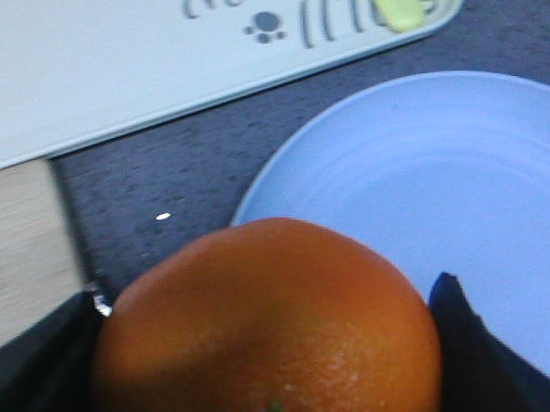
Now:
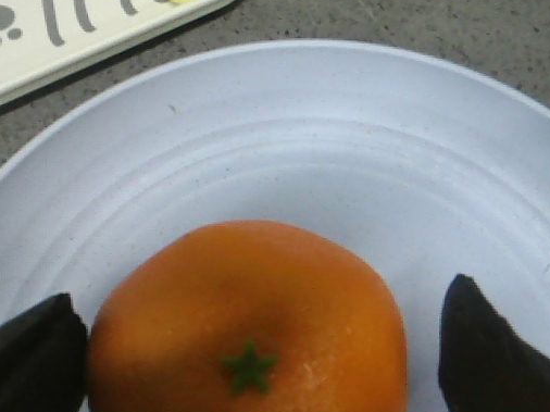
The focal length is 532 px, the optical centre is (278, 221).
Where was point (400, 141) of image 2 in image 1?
[543, 153]
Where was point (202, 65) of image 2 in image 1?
[426, 82]
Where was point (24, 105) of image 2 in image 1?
[284, 87]
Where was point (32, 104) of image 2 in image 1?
[286, 87]
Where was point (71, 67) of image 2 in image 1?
[323, 66]
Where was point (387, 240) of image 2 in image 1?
[523, 219]
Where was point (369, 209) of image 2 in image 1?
[513, 195]
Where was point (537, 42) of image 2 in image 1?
out of view
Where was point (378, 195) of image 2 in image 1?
[521, 187]
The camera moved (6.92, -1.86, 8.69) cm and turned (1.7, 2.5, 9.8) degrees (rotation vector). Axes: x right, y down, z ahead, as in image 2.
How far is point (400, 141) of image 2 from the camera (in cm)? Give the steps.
Same point in image 1: (543, 153)
Lens distortion: small
Corrected for the turn = (543, 153) rotated by (-1.7, -2.5, -9.8) degrees = (500, 129)
Parallax in x = 500 - 400 = 100 px
Pixels from centre = 500 - 278 = 222 px
Depth = (focal length · move right - pixels from centre · move ahead) / parallax = (532 · 6.92 - 222 · 8.69) / 100 = (3681.44 - 1929.18) / 100 = 1752.26 / 100 = 17.5 cm
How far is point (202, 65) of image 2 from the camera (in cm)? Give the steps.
Same point in image 1: (426, 82)
Lens distortion: small
Corrected for the turn = (426, 82) rotated by (-1.7, -2.5, -9.8) degrees = (376, 79)
Parallax in x = 376 - 202 = 174 px
Pixels from centre = 376 - 278 = 98 px
Depth = (focal length · move right - pixels from centre · move ahead) / parallax = (532 · 6.92 - 98 · 8.69) / 174 = (3681.44 - 851.62) / 174 = 2829.82 / 174 = 16.3 cm
